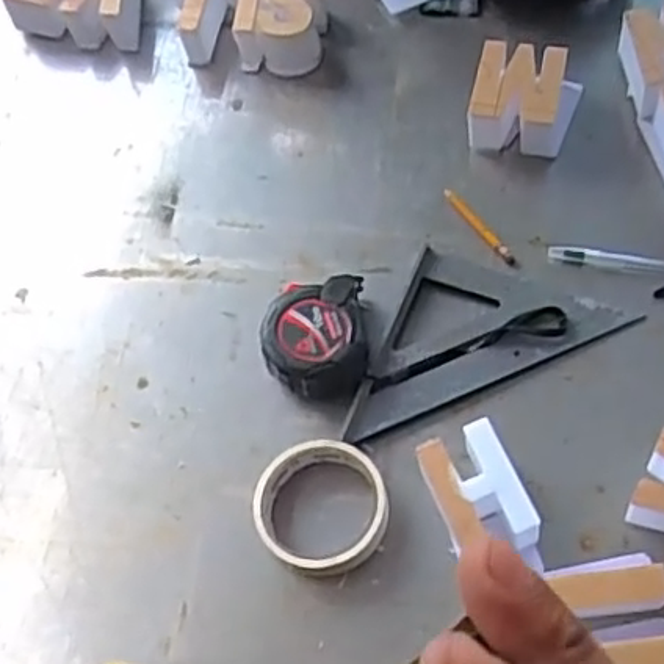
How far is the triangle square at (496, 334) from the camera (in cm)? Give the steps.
Edge pixels: (344, 440), (638, 312)
Real span across the view ≈ 24.7 cm
Span in pixels = √((638 − 344)² + (440 − 312)²) = 321 px
Focal length ≈ 930 px
Distance = focal length × real span / span in pixels = 930 × 24.7 / 321 = 71.6 cm
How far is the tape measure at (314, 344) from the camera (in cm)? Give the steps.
Edge pixels: (329, 277), (329, 399)
Real span across the view ≈ 9.2 cm
Span in pixels = 399 − 277 = 122 px
Distance = focal length × real span / span in pixels = 930 × 9.2 / 122 = 70.1 cm
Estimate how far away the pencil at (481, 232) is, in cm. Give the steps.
Edge pixels: (444, 189), (516, 266)
Real span across the view ≈ 8.6 cm
Span in pixels = √((516 − 444)² + (266 − 189)²) = 105 px
Distance = focal length × real span / span in pixels = 930 × 8.6 / 105 = 76.2 cm
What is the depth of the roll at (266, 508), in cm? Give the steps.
Edge pixels: (251, 507), (389, 507)
Real span across the view ≈ 9.5 cm
Span in pixels = 389 − 251 = 138 px
Distance = focal length × real span / span in pixels = 930 × 9.5 / 138 = 64.0 cm
